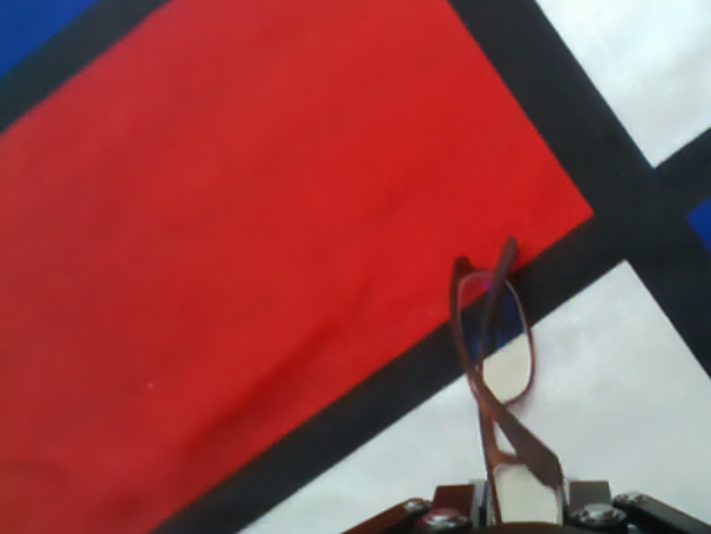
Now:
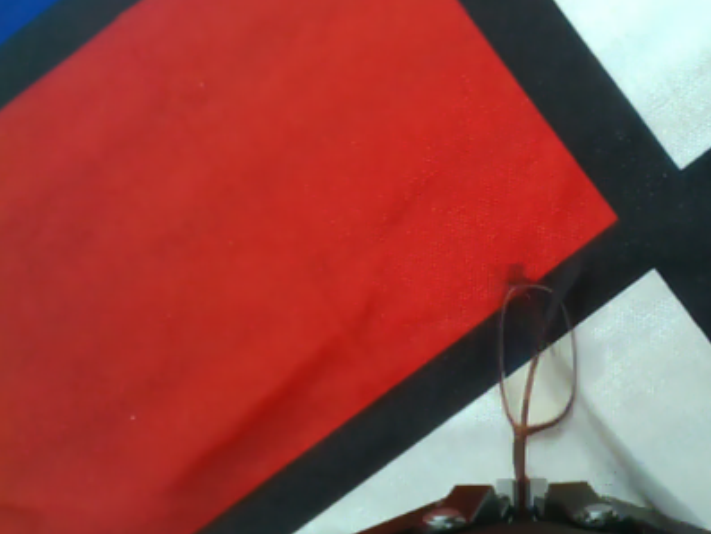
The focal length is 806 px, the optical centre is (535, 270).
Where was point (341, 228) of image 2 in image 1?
[339, 217]
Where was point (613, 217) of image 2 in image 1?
[589, 212]
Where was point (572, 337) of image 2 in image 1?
[548, 323]
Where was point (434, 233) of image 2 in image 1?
[424, 224]
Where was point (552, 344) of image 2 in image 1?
[530, 329]
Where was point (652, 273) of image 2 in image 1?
[624, 264]
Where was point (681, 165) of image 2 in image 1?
[654, 164]
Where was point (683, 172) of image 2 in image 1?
[655, 171]
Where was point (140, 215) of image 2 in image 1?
[161, 203]
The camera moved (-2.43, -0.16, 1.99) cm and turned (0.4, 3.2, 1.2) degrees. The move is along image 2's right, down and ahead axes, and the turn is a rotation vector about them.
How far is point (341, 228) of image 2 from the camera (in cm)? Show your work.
Match in image 1: (339, 217)
Lens distortion: small
Without the rotation = (339, 217) rotated by (-0.4, -3.2, -1.2) degrees = (290, 227)
Disparity in x = 290 − 341 = -51 px
Pixels from centre = 290 − 535 = -245 px
Depth = (focal length × move right − pixels from centre × move ahead) ÷ disparity = (806 × (-2.43) − (-245) × 1.99) ÷ (-51) = (-1958.58 − (-487.55)) ÷ (-51) = -1471.03 ÷ (-51) = 28.8 cm
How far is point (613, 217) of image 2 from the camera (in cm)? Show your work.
Match in image 1: (589, 212)
Lens distortion: small
Without the rotation = (589, 212) rotated by (-0.4, -3.2, -1.2) degrees = (543, 217)
Disparity in x = 543 − 613 = -70 px
Pixels from centre = 543 − 535 = 8 px
Depth = (focal length × move right − pixels from centre × move ahead) ÷ disparity = (806 × (-2.43) − 8 × 1.99) ÷ (-70) = (-1958.58 − 15.92) ÷ (-70) = -1974.5 ÷ (-70) = 28.2 cm
